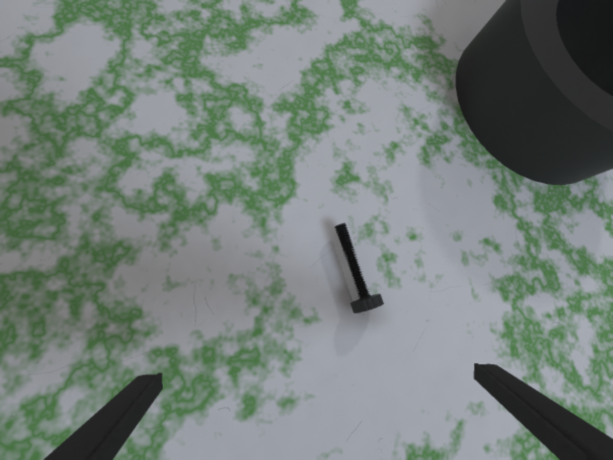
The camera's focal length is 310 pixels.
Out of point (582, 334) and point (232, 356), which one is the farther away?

Point (582, 334) is further away.

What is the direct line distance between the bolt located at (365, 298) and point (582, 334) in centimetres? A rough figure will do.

~13 centimetres

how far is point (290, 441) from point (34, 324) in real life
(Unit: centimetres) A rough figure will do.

~11 centimetres

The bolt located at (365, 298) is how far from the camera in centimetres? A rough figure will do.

Somewhere near 14 centimetres.

